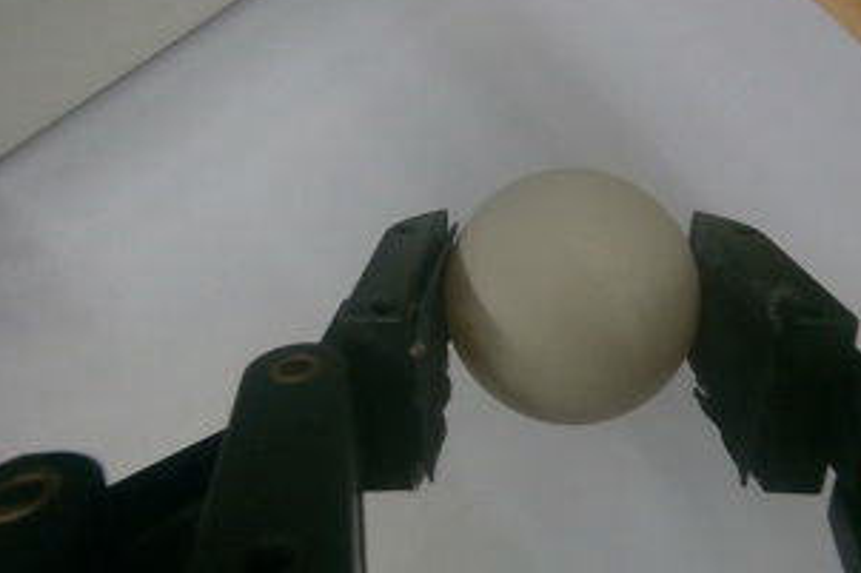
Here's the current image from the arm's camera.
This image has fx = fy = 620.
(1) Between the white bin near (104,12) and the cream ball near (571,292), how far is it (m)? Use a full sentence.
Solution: Between the cream ball and the white bin, the distance is 0.231 m.
